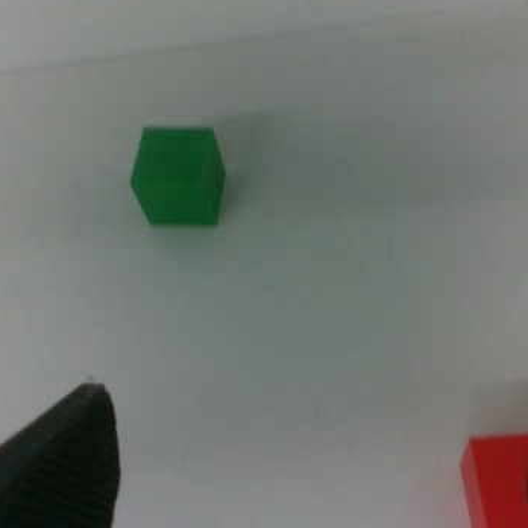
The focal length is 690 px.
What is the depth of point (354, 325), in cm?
44.6
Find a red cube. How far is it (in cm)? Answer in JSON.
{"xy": [504, 478], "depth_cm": 33.4}
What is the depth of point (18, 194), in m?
0.532
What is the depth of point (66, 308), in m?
0.475
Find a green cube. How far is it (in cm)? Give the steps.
Position in the image: (178, 175)
Endpoints: (178, 128), (178, 225)
Size in the image = 225 - 128 = 97 px
Physical size ≈ 7.0 cm
Distance from the camera = focal length × physical size / size in the image = 690 × 7.0 / 97 = 49.8 cm
